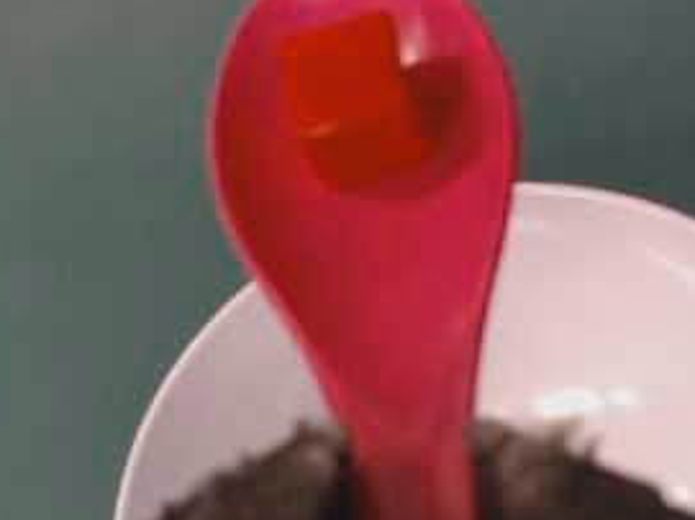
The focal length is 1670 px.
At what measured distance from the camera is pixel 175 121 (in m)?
0.460

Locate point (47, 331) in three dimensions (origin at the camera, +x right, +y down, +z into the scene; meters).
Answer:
(-0.078, 0.019, 0.433)

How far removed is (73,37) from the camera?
485mm

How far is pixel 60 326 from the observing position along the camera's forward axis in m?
0.433

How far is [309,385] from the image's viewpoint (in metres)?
0.359

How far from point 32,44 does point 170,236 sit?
85 millimetres

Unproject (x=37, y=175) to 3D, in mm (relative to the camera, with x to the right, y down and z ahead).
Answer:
(-85, -23, 461)

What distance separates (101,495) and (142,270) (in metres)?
0.064

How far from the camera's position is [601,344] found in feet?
1.173

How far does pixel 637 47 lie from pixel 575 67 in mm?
17

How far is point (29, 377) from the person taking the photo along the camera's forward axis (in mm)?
426

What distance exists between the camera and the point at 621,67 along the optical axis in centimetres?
43.8

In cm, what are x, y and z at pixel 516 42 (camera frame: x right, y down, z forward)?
(4.5, -5.8, 44.9)

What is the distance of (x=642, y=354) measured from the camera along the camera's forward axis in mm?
354

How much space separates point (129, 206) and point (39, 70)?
59 millimetres

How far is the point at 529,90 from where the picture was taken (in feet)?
1.445
